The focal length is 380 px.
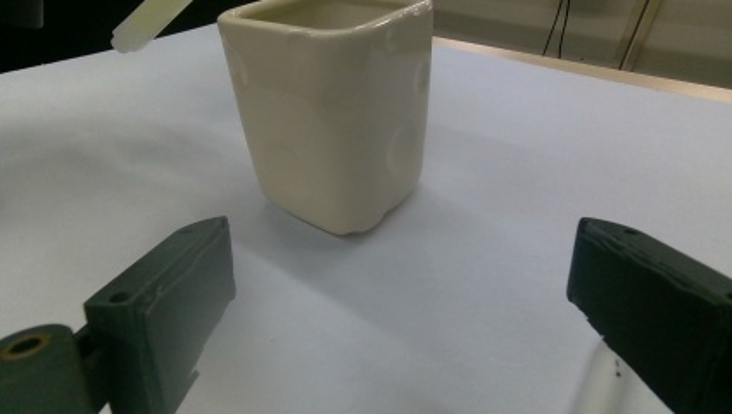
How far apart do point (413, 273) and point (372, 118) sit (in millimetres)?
78

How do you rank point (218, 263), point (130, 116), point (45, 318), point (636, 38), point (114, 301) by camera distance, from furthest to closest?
point (636, 38) → point (130, 116) → point (45, 318) → point (218, 263) → point (114, 301)

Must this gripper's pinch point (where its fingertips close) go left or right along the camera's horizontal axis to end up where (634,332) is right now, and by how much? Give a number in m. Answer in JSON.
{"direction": "right", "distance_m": 0.041}

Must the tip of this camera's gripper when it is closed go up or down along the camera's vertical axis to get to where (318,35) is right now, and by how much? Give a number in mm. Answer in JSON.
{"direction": "up", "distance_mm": 69}

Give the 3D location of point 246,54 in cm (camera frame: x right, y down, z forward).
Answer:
(-5.1, -6.5, 16.0)

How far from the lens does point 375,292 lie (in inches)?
7.03

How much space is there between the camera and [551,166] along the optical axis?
0.835 feet

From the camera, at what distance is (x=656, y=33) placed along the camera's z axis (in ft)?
3.752

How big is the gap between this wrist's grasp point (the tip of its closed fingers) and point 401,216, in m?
0.108

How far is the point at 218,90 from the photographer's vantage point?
377 mm

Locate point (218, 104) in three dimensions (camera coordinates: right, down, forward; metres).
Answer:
(-0.138, -0.096, 0.351)

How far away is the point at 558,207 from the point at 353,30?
159 mm

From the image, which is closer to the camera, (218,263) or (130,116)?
(218,263)

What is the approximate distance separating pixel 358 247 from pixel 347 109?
7.8 cm

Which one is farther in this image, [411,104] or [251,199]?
[251,199]

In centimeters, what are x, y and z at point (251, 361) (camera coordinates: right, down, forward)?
(-4.7, 6.4, 15.4)

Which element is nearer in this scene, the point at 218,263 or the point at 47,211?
the point at 218,263

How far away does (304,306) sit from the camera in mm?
174

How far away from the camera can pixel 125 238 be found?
214mm

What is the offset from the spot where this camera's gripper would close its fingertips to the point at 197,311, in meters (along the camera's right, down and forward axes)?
(-0.042, 0.014, -0.039)

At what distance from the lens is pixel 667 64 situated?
1.167 m

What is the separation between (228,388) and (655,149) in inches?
12.15

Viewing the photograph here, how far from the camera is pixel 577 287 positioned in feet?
0.266

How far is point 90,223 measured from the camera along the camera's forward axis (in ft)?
0.737

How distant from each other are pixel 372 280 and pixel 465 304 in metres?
0.045

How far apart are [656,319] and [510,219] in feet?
0.508

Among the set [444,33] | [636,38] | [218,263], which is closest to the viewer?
[218,263]
